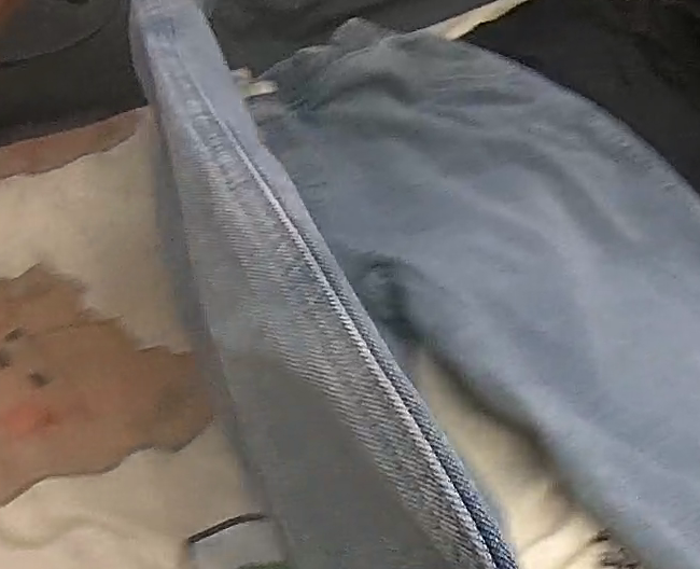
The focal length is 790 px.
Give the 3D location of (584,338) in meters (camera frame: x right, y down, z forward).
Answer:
(0.137, 0.031, 0.453)

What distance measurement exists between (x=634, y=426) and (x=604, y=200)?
8.10 inches

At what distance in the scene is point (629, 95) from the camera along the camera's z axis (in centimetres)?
63.4

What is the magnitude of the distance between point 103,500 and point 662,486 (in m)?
0.28

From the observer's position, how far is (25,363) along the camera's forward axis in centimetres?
42.8

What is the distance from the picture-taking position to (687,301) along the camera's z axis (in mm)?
495

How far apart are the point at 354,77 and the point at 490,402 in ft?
1.28

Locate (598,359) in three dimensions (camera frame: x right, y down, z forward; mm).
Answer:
(144, 42, 445)

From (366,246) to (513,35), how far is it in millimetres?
330

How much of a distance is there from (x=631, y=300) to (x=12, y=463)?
1.258ft

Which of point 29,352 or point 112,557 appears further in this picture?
point 29,352

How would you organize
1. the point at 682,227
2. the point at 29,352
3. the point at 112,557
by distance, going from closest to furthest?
the point at 112,557, the point at 29,352, the point at 682,227

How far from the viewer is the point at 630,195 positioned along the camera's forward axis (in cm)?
56.0

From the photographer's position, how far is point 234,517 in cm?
35.1

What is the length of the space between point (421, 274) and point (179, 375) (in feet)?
0.48

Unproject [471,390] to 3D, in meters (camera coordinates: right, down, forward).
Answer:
(0.063, 0.056, 0.412)

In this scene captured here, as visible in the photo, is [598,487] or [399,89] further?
[399,89]

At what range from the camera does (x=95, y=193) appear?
58.8 cm

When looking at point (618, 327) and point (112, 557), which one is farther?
point (618, 327)

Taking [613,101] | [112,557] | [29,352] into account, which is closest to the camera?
[112,557]

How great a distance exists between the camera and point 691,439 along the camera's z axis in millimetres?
403

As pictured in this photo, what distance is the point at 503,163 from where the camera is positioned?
0.59 meters

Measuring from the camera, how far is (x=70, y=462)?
37.3 cm
